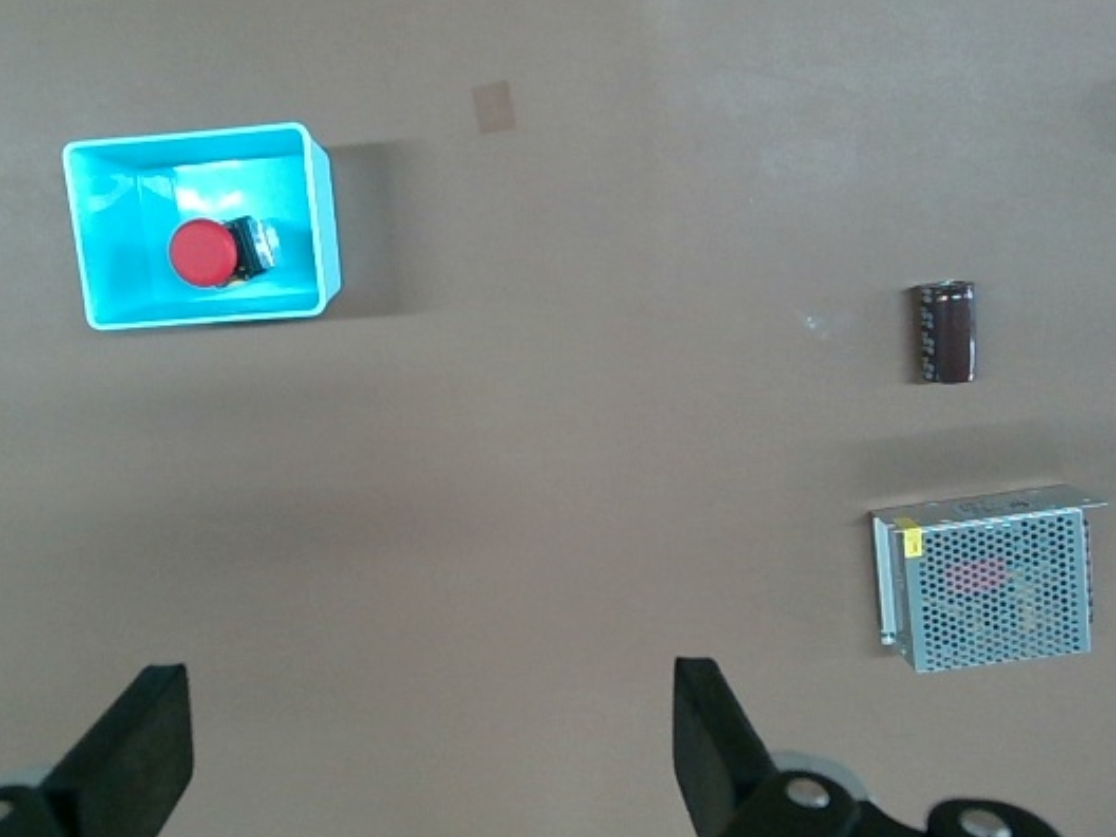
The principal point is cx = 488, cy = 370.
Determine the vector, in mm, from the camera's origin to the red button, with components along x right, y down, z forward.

[-162, -68, 462]

